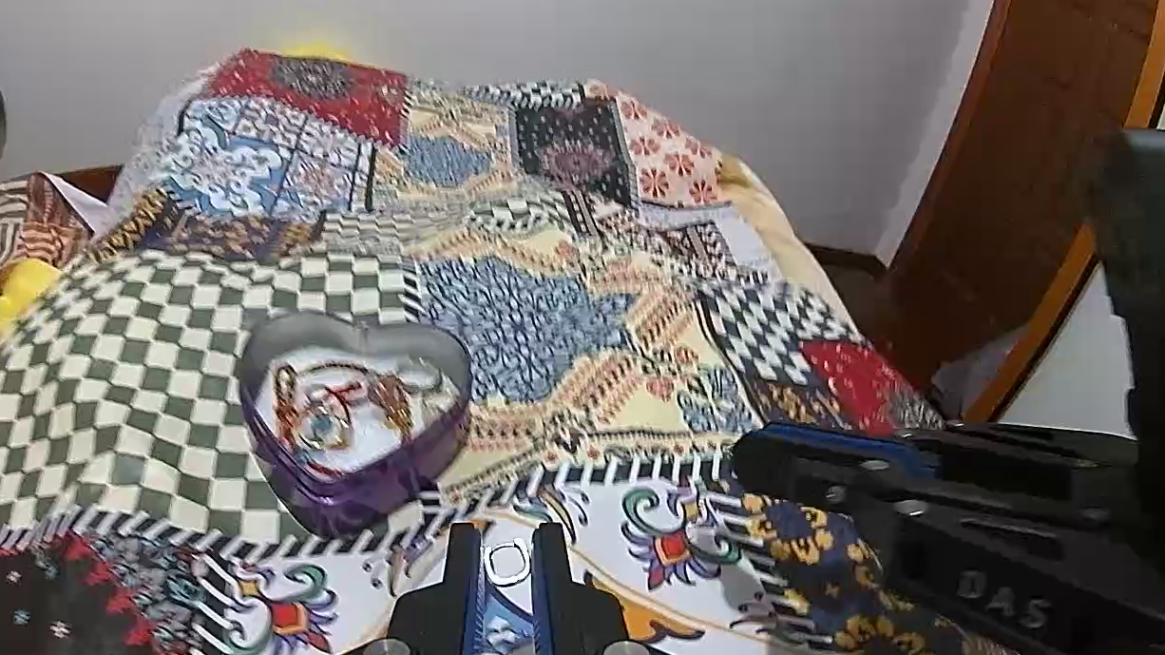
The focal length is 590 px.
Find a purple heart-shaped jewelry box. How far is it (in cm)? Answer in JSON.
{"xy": [332, 506], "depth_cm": 20.6}
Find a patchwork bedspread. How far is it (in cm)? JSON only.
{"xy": [110, 557], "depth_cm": 16.8}
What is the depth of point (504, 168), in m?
0.658
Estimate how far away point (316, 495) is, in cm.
19.9
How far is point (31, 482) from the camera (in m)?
0.190
